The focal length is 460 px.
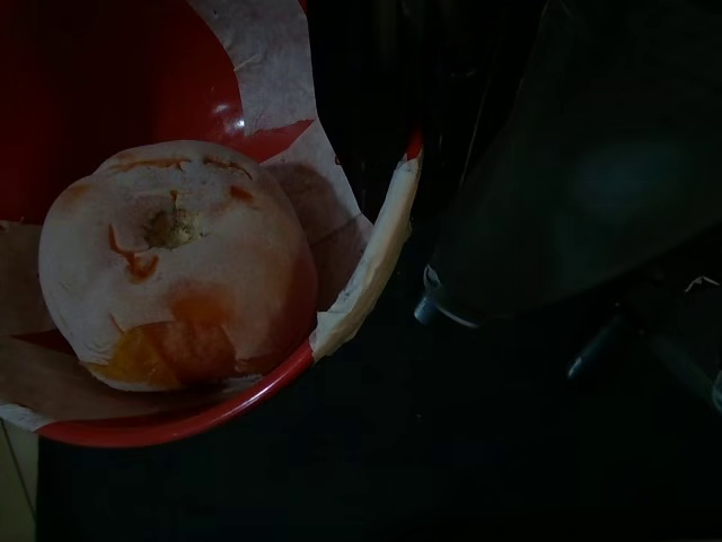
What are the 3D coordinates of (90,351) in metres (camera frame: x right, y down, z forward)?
(-0.057, 0.018, 0.096)

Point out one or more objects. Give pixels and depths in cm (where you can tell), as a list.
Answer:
- pale orange-streaked fruit [176,264]: 9.4 cm
- red bowl [168,418]

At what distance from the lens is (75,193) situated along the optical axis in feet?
0.35

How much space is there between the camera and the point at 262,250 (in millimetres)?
98

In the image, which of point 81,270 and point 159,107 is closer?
point 81,270

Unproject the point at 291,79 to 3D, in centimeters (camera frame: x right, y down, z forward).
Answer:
(-2.1, -5.6, 13.6)

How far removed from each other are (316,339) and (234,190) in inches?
1.64

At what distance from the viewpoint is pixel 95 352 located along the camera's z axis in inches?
3.75

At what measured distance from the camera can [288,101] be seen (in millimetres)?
139

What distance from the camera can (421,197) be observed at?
0.08 meters

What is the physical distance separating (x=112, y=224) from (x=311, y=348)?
0.05 metres

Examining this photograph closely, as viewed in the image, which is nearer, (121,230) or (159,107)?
(121,230)

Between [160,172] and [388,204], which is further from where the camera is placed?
[160,172]

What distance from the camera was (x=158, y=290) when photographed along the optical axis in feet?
0.31

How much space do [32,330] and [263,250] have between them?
67mm

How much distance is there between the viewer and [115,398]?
0.338ft

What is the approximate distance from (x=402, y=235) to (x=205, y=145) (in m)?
0.07

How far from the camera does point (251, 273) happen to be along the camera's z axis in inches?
3.78
